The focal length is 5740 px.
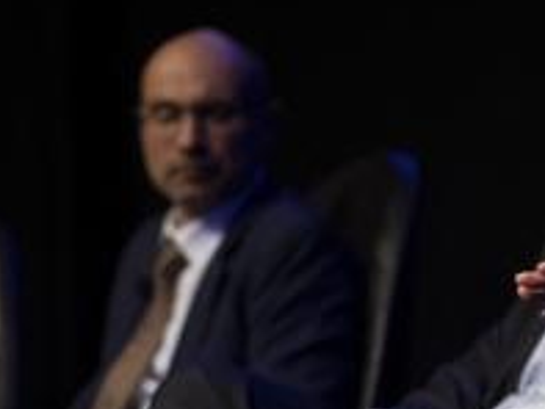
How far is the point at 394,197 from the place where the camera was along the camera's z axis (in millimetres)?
8859

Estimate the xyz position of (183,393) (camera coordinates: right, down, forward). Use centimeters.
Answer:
(-11, 23, 691)

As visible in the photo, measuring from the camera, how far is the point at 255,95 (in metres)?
9.64

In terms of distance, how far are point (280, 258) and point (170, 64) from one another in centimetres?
88

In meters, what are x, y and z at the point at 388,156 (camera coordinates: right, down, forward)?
(0.18, -0.08, 8.98)

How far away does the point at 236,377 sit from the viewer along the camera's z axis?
6981 mm

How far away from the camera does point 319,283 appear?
8.76 meters

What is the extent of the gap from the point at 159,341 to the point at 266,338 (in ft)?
1.81

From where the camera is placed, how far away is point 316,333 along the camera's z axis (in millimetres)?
8658

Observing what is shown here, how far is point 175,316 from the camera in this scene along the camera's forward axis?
30.7ft

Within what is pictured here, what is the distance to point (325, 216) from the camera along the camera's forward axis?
9.10m

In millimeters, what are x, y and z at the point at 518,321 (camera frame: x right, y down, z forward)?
(339, 162, 7894)

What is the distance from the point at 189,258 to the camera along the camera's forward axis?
944 cm

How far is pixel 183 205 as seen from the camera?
9.53 metres
